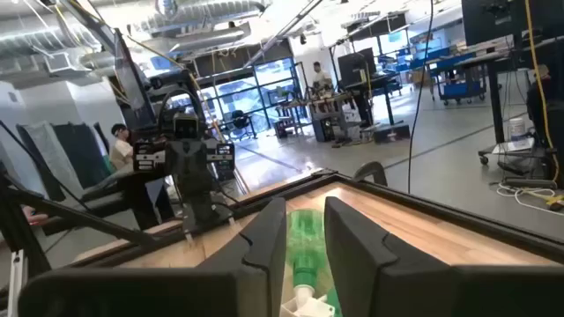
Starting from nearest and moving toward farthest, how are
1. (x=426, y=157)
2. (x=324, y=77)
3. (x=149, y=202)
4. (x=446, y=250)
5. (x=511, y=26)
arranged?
(x=446, y=250), (x=149, y=202), (x=511, y=26), (x=426, y=157), (x=324, y=77)

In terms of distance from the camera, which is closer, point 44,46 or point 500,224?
point 500,224

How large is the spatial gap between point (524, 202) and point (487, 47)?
1319 millimetres

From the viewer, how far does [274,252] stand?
0.068m

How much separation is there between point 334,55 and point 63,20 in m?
4.187

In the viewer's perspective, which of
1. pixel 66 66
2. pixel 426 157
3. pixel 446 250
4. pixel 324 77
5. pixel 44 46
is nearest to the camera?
pixel 446 250

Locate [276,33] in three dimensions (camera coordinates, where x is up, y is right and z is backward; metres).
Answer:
(2.319, -0.061, -5.302)

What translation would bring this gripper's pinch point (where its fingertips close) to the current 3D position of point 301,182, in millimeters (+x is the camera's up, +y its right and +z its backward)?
(-49, 53, -709)

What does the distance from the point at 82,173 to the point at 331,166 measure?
11.911ft

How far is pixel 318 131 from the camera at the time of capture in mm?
5273

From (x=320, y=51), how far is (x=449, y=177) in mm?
3856

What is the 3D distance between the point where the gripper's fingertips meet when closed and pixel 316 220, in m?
0.337

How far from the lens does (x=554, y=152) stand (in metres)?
1.804

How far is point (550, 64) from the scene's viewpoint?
165.0cm

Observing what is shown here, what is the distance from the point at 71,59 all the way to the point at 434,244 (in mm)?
4848

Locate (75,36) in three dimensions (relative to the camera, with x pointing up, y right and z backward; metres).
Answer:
(1.511, -2.520, -3.502)

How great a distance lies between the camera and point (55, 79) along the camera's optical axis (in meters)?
4.176

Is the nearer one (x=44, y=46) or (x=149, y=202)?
(x=149, y=202)

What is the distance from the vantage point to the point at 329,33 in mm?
5441

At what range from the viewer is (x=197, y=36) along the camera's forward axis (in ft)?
15.422

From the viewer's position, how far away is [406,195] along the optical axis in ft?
1.843

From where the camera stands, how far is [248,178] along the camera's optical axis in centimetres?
392.4

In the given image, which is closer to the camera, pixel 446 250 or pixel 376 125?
pixel 446 250

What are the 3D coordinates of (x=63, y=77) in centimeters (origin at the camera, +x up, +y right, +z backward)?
(119.5, -318.3, -418.8)

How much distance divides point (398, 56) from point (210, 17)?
3292mm

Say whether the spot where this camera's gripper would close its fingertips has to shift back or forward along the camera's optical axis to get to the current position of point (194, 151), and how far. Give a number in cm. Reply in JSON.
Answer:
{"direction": "forward", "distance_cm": 39.3}

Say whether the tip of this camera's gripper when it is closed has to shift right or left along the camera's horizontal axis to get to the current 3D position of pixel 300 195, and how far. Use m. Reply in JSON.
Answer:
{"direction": "right", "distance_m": 0.043}
